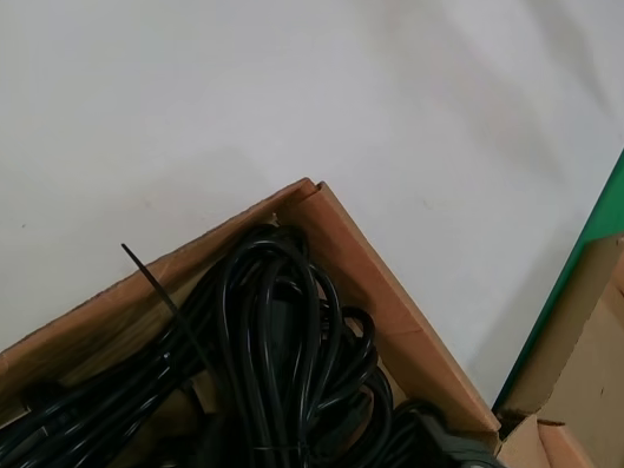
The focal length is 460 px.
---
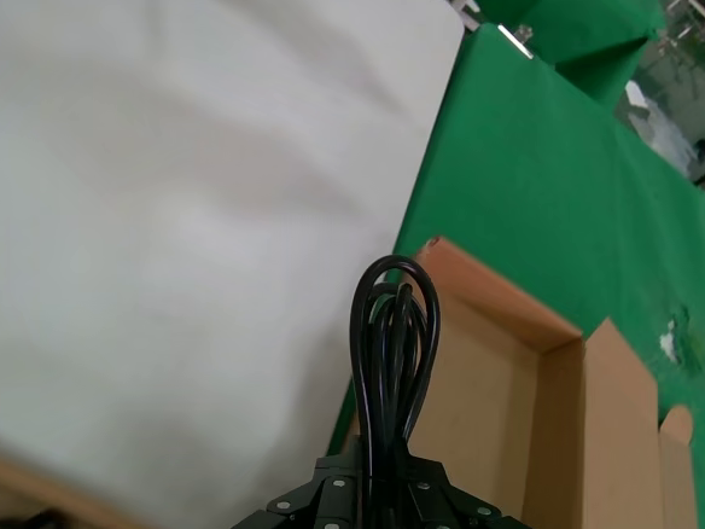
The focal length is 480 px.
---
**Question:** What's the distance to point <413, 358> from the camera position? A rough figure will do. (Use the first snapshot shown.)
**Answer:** 272 millimeters

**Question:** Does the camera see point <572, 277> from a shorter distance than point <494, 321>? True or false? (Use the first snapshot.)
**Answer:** false

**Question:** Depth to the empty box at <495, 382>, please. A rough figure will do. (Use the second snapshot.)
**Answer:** 436 millimeters

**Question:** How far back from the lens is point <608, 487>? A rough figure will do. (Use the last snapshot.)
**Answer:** 390 millimeters

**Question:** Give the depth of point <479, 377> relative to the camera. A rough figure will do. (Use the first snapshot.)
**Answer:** 342 millimeters

